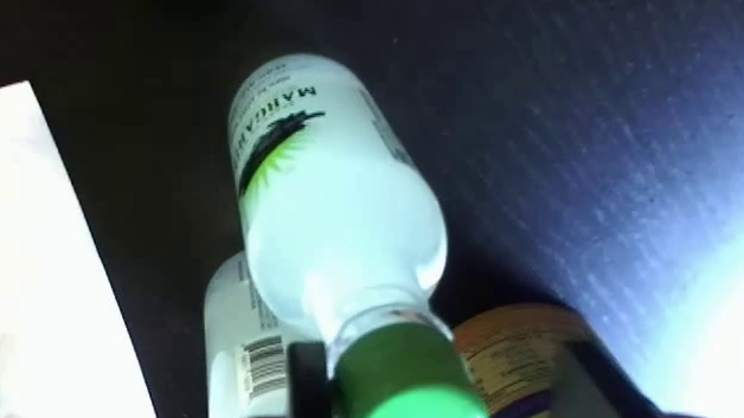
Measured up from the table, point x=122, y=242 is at 0.0 in.
